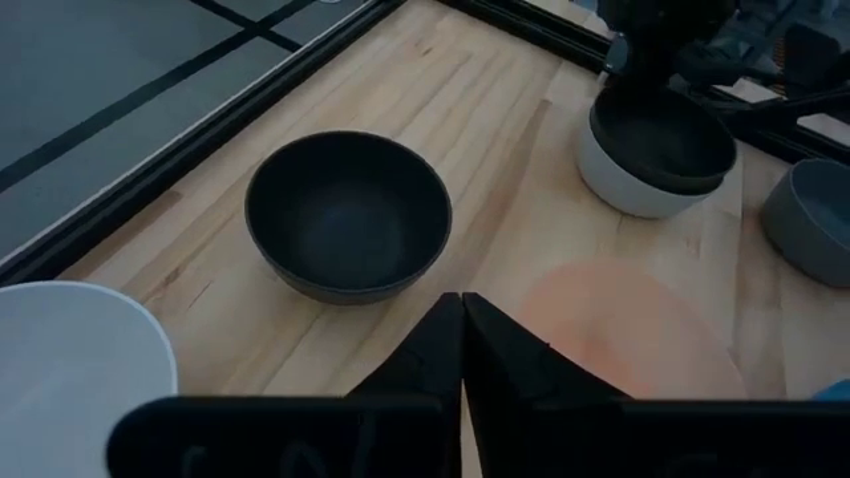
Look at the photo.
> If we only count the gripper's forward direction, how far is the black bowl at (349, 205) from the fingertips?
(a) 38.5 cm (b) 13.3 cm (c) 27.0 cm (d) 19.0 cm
c
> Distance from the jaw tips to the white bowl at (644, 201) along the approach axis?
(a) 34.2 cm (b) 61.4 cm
a
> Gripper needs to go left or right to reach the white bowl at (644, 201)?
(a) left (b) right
b
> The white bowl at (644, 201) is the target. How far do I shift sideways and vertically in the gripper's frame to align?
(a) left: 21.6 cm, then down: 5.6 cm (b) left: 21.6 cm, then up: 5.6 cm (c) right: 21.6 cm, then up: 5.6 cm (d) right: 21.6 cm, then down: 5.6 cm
d
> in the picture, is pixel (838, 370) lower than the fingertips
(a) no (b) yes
b
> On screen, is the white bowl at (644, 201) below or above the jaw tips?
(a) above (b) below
a
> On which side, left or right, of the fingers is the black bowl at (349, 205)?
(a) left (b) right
a
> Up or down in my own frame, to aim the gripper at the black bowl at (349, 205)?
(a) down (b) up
a
